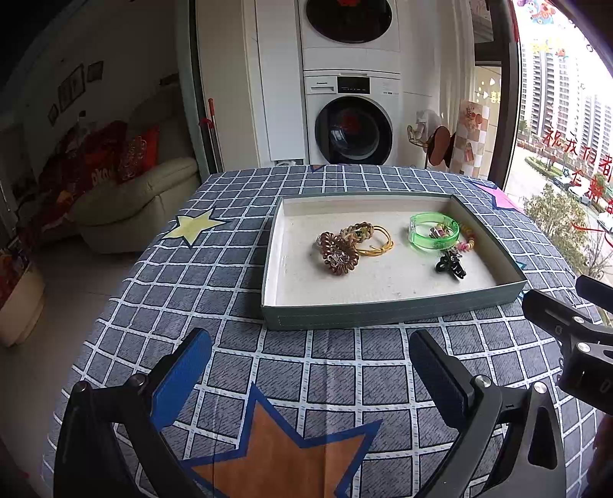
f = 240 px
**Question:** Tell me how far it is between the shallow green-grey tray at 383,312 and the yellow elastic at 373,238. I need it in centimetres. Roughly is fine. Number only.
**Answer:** 14

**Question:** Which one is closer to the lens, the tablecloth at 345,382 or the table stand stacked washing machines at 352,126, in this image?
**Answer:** tablecloth

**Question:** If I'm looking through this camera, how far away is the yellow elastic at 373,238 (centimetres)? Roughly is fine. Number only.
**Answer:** 30

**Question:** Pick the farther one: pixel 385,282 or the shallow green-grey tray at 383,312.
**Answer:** pixel 385,282

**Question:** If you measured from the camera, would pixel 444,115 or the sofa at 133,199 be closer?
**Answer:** sofa at 133,199

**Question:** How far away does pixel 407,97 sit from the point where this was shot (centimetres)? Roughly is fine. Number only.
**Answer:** 112

